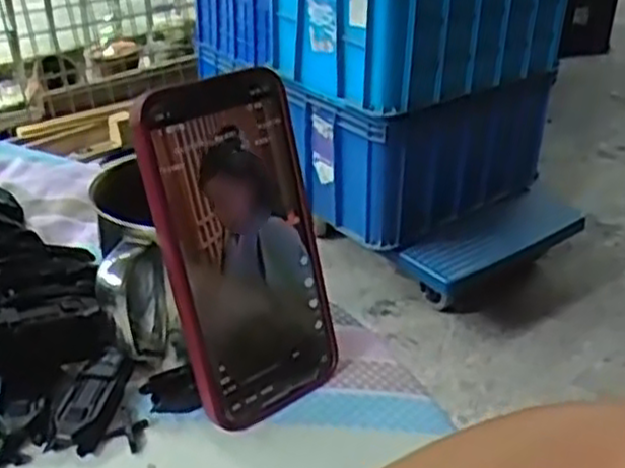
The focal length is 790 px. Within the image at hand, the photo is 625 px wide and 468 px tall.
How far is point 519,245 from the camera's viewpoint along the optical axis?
1977 mm

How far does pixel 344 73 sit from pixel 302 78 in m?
0.15

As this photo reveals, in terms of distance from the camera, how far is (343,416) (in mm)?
386

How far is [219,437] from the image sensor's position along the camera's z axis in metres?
0.37

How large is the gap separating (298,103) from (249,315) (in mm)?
1524

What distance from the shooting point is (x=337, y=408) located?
390 mm

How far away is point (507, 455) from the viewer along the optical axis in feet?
0.95

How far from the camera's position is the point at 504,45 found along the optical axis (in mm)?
1743

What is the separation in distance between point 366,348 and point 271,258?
0.291 ft

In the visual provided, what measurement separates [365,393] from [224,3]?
2.32m

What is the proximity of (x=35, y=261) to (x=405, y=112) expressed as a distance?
4.085 feet

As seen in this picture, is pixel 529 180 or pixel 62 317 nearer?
pixel 62 317

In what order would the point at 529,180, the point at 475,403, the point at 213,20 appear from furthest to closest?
the point at 213,20 → the point at 529,180 → the point at 475,403

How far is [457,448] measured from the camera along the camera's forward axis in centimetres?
29.0

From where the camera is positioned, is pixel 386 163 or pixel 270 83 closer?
pixel 270 83

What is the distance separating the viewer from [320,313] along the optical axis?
1.307 ft

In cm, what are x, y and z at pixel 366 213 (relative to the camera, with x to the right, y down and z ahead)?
(12.5, -4.8, 180.0)

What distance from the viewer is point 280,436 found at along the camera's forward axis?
0.37m

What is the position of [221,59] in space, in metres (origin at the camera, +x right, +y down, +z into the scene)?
(-0.302, -0.584, 2.639)

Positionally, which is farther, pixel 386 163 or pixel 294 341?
pixel 386 163

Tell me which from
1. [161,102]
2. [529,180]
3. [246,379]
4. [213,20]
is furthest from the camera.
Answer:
[213,20]

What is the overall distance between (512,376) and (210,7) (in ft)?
5.31

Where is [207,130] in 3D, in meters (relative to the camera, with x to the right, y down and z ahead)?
(-0.046, -0.046, 0.351)
